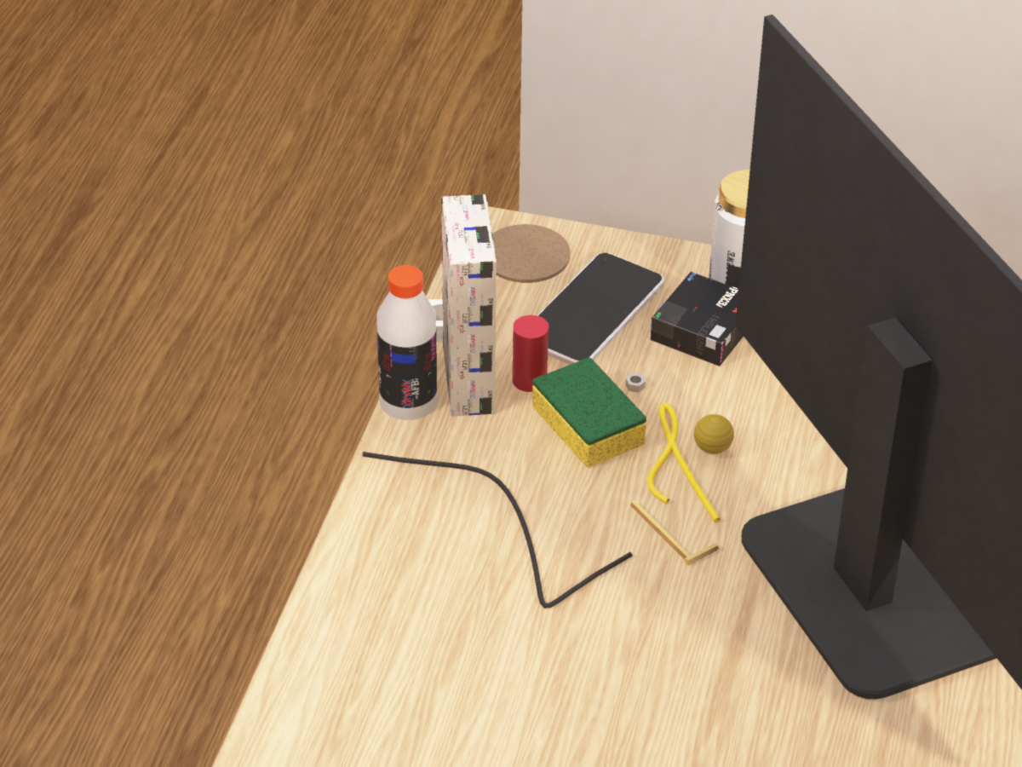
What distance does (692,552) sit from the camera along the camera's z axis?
2.121 meters

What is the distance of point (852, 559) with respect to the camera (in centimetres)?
205.5

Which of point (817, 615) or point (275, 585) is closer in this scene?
point (817, 615)

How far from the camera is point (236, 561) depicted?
3.376 m

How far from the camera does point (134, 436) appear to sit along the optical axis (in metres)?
3.559

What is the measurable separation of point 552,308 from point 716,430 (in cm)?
24.2

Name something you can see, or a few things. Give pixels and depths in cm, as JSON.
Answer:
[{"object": "coaster", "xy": [530, 253], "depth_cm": 241.7}, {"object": "cylinder", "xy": [529, 350], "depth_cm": 223.8}]

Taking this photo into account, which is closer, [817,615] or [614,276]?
[817,615]

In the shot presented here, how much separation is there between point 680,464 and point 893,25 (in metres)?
0.592

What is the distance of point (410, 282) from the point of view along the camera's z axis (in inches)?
84.91

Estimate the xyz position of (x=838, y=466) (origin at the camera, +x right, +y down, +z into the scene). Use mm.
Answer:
(292, 74, 2203)

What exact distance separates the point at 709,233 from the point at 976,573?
905 millimetres

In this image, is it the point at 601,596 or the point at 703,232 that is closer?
the point at 601,596

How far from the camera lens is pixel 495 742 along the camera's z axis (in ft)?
6.436

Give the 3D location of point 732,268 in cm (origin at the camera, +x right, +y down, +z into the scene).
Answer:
(20.9, -10.8, 233.0)

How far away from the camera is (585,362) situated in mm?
2252

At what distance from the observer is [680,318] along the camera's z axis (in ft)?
7.570

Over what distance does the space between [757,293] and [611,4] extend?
55.1 cm
